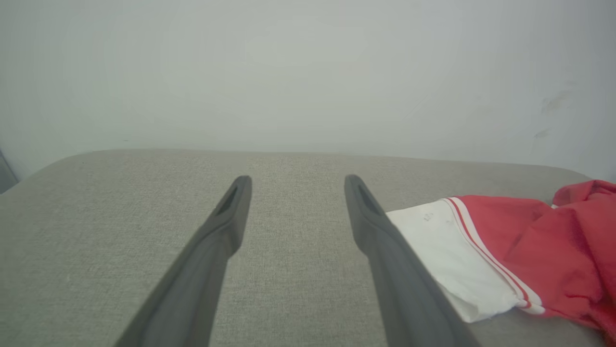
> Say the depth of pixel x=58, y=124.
52.7 cm
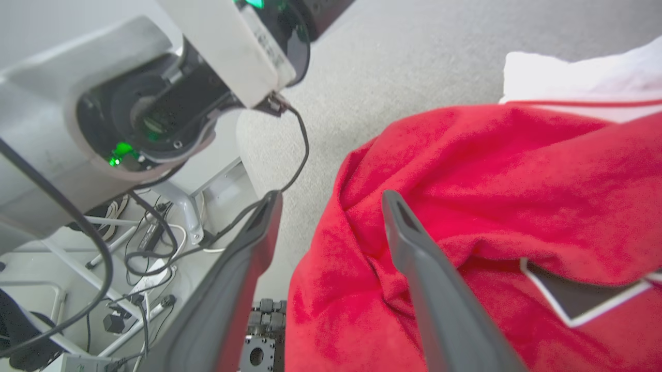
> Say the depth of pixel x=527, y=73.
18.4 cm
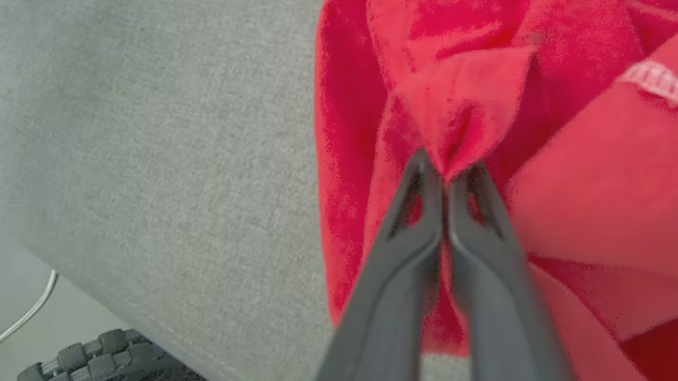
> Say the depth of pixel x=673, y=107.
9.1 cm
